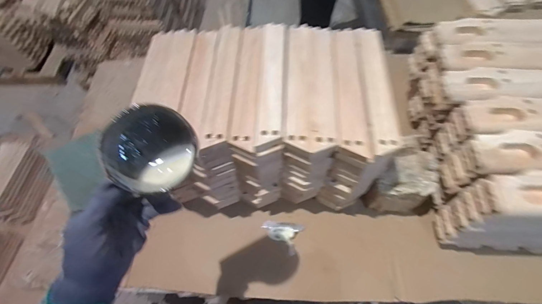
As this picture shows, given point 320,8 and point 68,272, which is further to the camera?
point 320,8

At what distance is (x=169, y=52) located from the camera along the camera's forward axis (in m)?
0.563

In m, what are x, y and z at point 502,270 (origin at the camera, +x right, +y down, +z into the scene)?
(0.494, 0.255, 0.606)

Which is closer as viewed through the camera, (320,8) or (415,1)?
(415,1)

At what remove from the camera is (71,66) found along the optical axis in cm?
201.9

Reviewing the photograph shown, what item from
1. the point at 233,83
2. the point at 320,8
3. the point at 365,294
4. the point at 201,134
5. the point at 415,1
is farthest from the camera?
the point at 320,8

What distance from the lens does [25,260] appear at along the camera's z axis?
2.293 feet

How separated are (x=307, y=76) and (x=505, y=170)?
0.363m

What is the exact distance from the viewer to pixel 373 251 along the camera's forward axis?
0.639 metres

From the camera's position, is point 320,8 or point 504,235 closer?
point 504,235

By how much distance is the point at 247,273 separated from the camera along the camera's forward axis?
62.5 centimetres

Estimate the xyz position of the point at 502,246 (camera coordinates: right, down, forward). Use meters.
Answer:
(0.502, 0.206, 0.615)

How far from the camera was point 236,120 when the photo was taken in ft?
1.582

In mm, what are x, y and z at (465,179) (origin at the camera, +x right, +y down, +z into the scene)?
(357, 51, 519)

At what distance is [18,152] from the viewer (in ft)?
4.498

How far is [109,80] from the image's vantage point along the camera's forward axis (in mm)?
984

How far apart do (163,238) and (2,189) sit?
1204 millimetres

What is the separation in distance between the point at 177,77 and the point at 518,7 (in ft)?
3.312

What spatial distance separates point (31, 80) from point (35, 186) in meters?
1.367

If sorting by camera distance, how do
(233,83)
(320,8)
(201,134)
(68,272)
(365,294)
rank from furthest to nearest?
(320,8), (365,294), (233,83), (201,134), (68,272)

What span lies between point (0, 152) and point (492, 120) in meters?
1.945

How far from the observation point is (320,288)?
60.7cm

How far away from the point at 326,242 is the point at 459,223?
0.266m
